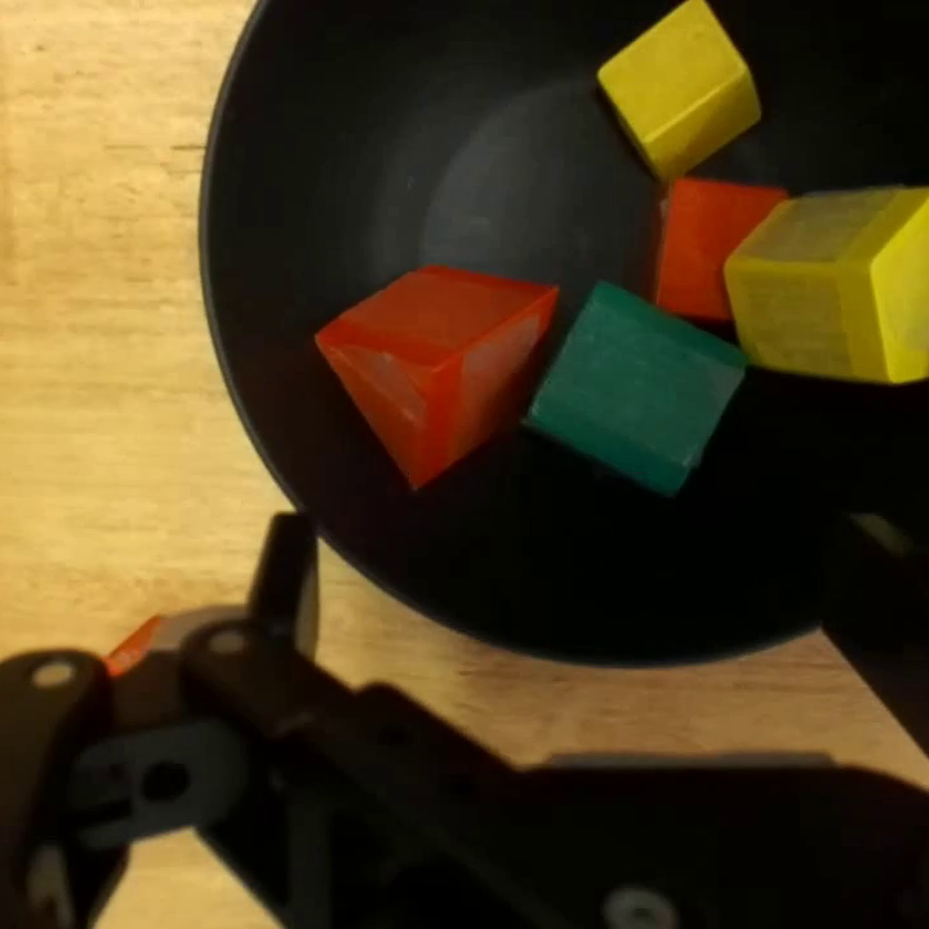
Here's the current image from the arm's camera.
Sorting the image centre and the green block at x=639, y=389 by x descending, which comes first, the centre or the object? the object
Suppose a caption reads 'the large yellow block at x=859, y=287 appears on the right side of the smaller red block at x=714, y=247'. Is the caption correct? yes
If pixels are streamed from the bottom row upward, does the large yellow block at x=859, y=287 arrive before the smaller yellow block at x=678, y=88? yes
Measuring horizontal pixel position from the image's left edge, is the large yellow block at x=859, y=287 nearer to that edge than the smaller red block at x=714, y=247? no
